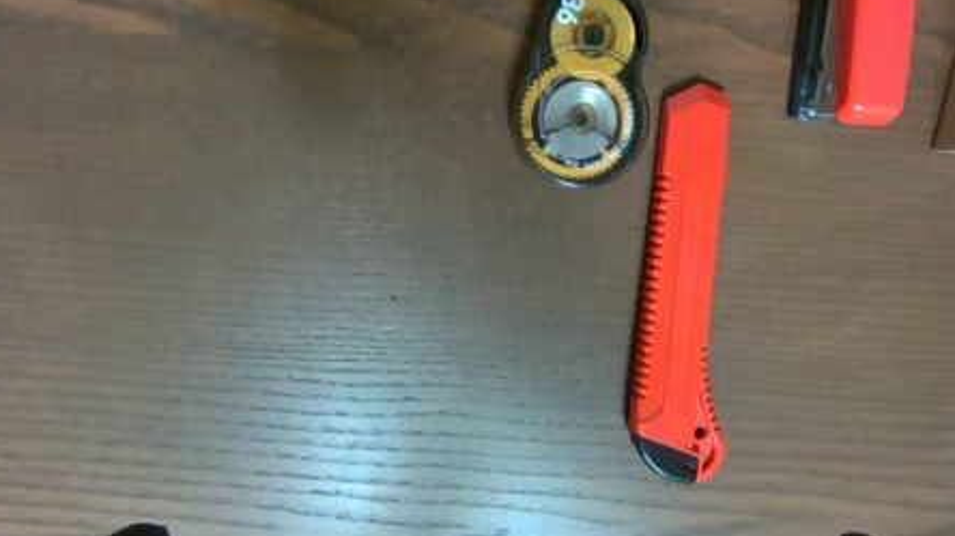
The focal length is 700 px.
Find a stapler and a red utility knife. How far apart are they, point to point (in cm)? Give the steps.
Stapler: pixel (857, 24), depth ≈ 21.7 cm
Red utility knife: pixel (674, 425), depth ≈ 26.5 cm
Difference in the image plane ≈ 14.0 cm
Depth difference = 26.5 - 21.7 = 4.8 cm
Distance = sqrt(difference in the image plane^2 + depth difference^2) = sqrt(14.0^2 + 4.8^2) = 14.8 cm
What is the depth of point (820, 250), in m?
0.274
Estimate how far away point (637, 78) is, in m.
0.246
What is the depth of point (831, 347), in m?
0.284
